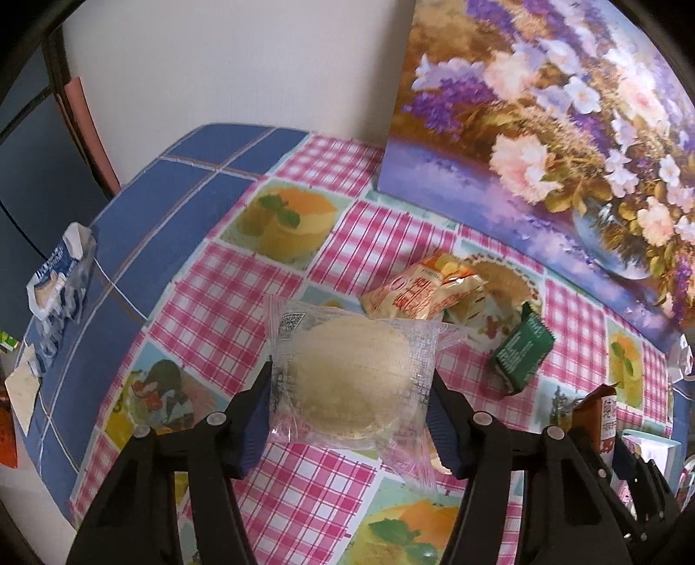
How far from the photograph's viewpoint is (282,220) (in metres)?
0.283

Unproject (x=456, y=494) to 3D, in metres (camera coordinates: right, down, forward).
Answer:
(0.088, 0.156, 0.157)

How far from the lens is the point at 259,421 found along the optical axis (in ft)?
0.265

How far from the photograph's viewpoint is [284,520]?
147mm

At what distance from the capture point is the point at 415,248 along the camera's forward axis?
0.873 ft

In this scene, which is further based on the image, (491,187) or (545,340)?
(491,187)

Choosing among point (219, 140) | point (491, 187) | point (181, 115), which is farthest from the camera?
point (181, 115)

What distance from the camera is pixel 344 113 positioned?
0.342m

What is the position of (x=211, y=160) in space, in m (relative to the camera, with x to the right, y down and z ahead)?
(-0.221, -0.227, 0.353)

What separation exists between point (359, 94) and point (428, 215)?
219mm

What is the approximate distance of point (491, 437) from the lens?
62 millimetres

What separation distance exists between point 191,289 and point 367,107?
34.4cm

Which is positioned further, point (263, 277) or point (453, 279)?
point (263, 277)

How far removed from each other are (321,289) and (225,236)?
13.2 centimetres

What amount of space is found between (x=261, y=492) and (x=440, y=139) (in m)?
0.364

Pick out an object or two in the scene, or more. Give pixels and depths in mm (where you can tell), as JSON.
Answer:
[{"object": "checked tablecloth", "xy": [226, 296], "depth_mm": 236}, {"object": "green packet", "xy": [521, 354], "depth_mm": 187}, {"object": "clear wrapper", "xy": [348, 378]}, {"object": "blue-and-white wrapper", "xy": [59, 278]}, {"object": "orange swiss-roll packet", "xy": [424, 294], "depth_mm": 197}]

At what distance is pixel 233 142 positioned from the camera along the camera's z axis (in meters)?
0.377

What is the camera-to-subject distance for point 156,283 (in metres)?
0.242
